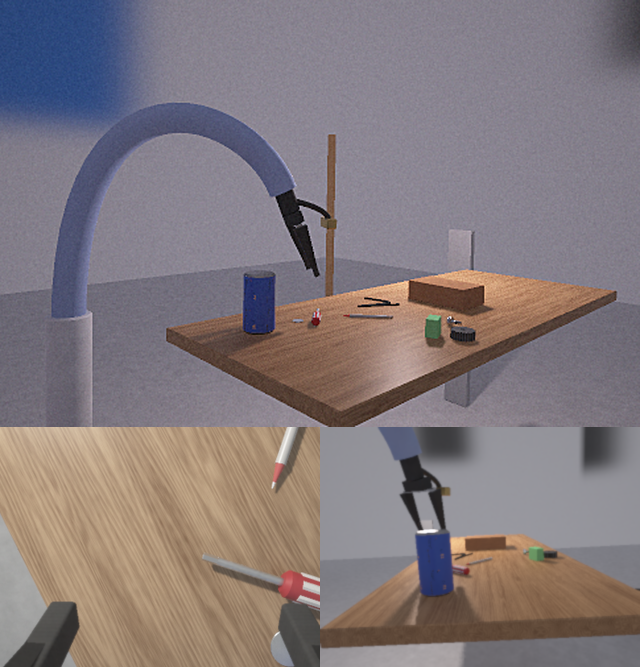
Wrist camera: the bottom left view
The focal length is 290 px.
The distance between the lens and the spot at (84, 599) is 21.5 centimeters.
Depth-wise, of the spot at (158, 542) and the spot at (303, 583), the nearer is the spot at (303, 583).
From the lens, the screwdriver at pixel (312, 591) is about 17.7 centimeters away.
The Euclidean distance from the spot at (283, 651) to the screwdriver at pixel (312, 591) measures 5.0 centimeters.
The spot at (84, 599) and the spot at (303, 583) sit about 14.8 centimeters from each other.
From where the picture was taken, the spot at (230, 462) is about 19.3 centimeters away.
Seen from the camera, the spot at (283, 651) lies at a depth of 20.0 centimeters.
